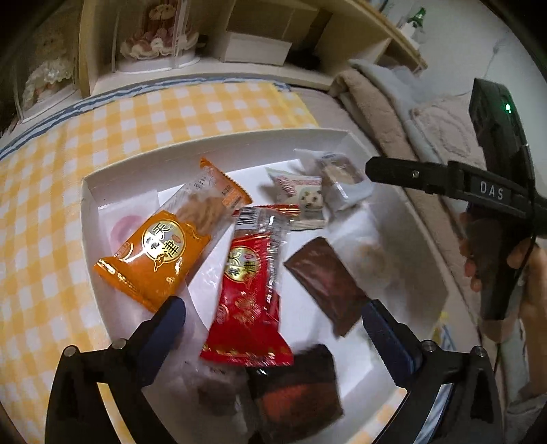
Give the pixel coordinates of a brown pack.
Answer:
(325, 280)

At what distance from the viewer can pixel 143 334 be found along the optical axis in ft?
0.23

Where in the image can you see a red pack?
(250, 283)

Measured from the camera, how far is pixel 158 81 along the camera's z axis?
7.72 inches

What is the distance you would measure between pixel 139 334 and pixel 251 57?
0.46 meters

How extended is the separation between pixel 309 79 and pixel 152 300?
0.47 metres

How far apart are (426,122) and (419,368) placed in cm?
44.3

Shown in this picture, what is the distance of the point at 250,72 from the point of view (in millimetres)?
282

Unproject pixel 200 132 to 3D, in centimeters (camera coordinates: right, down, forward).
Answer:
(-6.9, -9.9, 17.8)

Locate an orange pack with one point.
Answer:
(161, 246)

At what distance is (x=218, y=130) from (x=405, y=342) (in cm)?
21.7

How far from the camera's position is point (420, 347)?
60mm

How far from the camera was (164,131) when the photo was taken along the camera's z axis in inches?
6.46

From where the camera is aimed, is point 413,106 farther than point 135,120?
Yes

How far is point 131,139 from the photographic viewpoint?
148 millimetres

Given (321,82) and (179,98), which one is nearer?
(179,98)

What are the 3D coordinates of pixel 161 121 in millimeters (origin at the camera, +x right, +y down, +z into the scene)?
(-109, -113, 166)

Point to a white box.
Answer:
[212, 150]

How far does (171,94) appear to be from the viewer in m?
0.18

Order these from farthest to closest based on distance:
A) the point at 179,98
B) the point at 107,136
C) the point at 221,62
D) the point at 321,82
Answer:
the point at 321,82 > the point at 221,62 > the point at 179,98 > the point at 107,136

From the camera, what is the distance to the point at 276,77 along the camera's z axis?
311 millimetres
